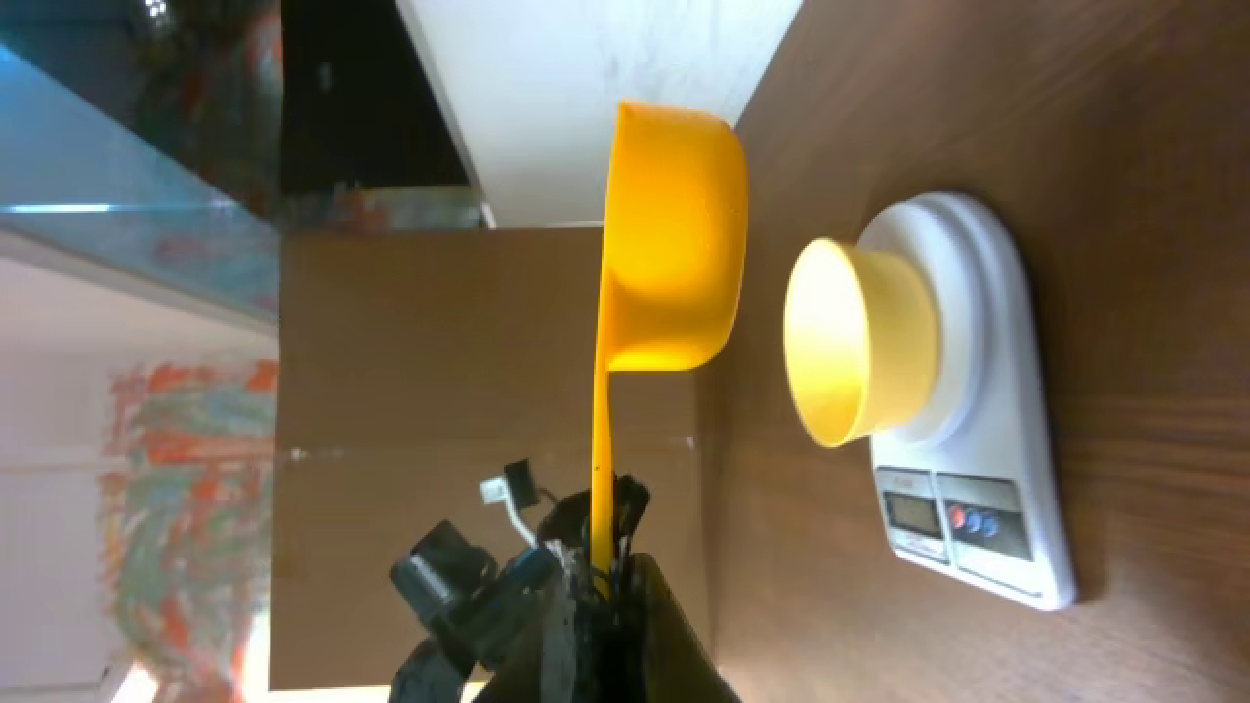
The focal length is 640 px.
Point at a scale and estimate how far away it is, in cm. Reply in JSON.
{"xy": [961, 457], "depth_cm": 34.0}
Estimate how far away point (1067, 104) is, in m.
0.287
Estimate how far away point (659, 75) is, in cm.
71.3
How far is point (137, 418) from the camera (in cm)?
227.6
